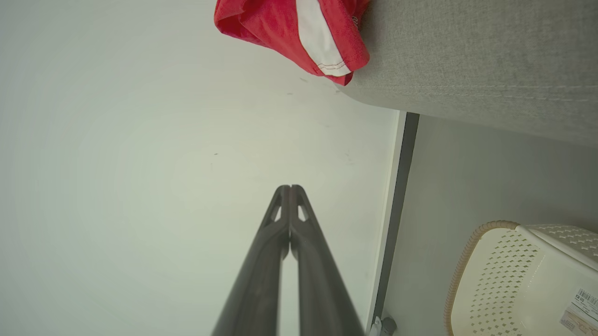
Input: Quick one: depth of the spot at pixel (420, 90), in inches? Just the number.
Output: 8.4
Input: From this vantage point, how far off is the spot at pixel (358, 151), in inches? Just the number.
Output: 27.0
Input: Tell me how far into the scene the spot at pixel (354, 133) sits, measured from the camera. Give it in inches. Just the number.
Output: 26.0
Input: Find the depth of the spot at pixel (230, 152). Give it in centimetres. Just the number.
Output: 63.1
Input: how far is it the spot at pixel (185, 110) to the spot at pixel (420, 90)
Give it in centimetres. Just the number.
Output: 54.7
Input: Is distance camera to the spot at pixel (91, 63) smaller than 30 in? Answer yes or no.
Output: Yes
